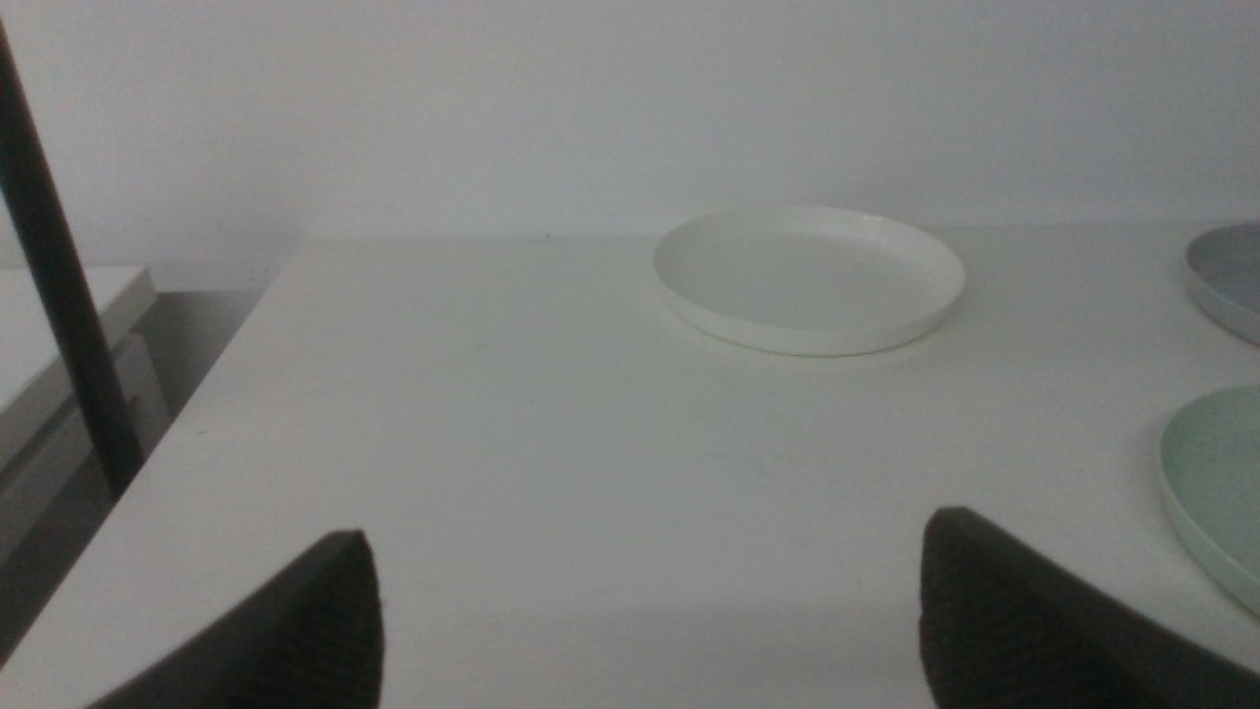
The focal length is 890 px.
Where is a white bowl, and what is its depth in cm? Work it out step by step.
Pixel: (808, 278)
Edges: (660, 282), (965, 282)
Size in pixels = 965 - 660 = 305 px
Real size ≈ 18.0 cm
Distance = focal length * real size / size in pixels = 890 * 18.0 / 305 = 52.5 cm
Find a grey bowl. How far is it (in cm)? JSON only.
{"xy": [1231, 272], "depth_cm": 57.0}
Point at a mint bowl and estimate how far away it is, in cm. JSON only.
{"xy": [1221, 483], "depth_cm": 38.0}
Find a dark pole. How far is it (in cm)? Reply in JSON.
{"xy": [60, 266], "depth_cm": 40.0}
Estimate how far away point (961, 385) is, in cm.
45.9
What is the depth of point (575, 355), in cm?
49.4
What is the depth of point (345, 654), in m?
0.104
